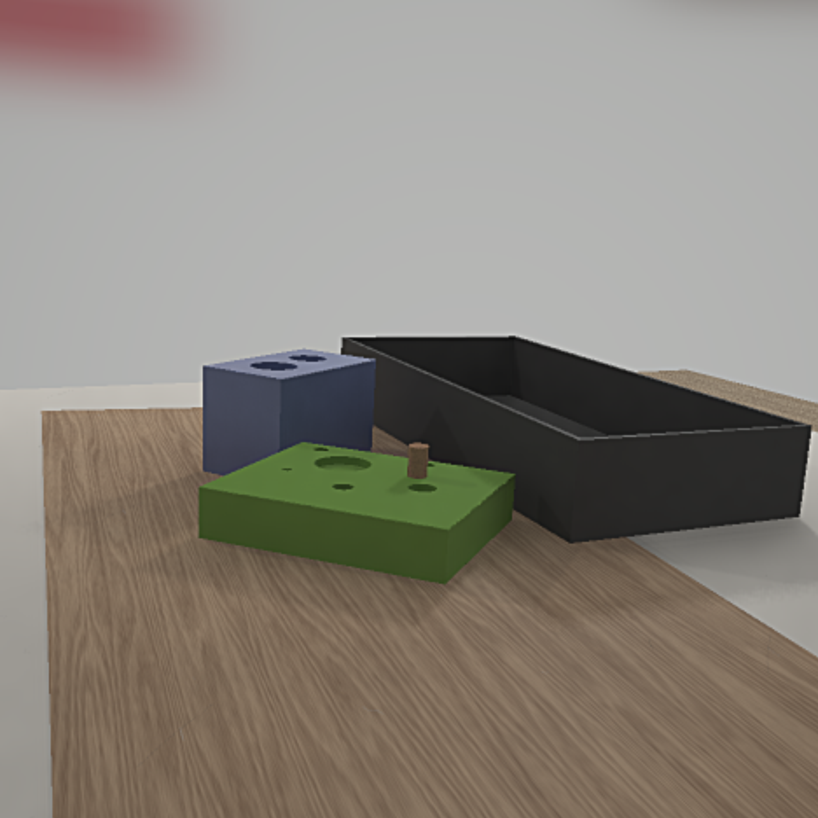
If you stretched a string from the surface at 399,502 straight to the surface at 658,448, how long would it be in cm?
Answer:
16.3 cm
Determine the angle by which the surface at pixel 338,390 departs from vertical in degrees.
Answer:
0°
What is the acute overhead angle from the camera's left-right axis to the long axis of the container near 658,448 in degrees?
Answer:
66°
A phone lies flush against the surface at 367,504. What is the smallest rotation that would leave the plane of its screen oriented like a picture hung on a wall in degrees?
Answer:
90°
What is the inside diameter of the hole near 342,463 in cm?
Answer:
3.5 cm
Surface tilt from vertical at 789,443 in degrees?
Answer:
0°
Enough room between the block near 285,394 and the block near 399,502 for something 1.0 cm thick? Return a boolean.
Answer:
False
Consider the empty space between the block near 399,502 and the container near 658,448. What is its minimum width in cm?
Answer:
1.1 cm
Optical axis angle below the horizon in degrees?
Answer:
12°
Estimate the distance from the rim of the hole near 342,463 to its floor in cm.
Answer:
0.5 cm
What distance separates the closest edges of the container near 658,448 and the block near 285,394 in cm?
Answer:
3.9 cm
